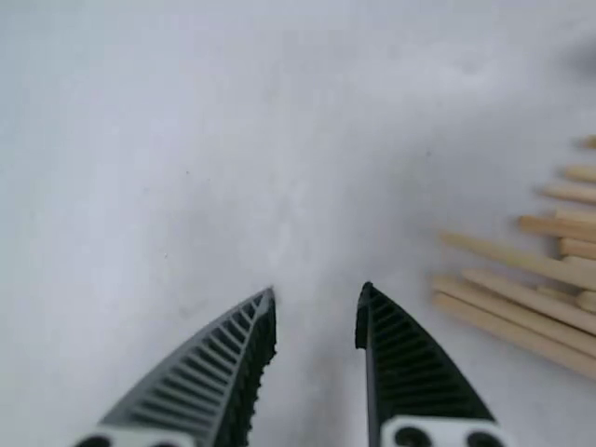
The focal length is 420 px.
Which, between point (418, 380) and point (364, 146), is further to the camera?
point (364, 146)

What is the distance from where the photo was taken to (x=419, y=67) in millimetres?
177

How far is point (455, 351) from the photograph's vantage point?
135mm

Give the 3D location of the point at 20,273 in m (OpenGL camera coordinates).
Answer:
(-0.139, -0.025, -0.211)

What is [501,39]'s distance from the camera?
169 millimetres

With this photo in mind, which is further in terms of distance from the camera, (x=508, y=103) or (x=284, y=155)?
(x=284, y=155)

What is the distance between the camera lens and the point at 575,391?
0.397 feet

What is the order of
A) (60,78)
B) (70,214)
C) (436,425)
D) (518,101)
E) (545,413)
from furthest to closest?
(60,78), (70,214), (518,101), (545,413), (436,425)

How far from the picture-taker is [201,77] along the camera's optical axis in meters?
0.22

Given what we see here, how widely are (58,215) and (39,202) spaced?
0.72 inches

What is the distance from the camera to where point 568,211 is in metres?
0.13

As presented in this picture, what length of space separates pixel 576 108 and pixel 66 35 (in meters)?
0.29

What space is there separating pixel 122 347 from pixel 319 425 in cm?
9.0

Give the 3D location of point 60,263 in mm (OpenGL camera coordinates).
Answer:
(-115, -19, -205)

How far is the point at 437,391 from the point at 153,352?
12.2 centimetres

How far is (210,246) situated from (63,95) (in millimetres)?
153

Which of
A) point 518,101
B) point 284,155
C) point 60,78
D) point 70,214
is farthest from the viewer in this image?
point 60,78

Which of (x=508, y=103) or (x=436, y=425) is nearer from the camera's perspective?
(x=436, y=425)

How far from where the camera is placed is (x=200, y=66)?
0.728 feet

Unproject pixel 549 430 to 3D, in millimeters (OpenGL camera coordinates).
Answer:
(72, -59, -120)

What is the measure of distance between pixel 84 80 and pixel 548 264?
25.7 centimetres

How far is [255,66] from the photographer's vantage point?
0.21 meters

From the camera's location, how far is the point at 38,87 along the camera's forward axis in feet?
0.87
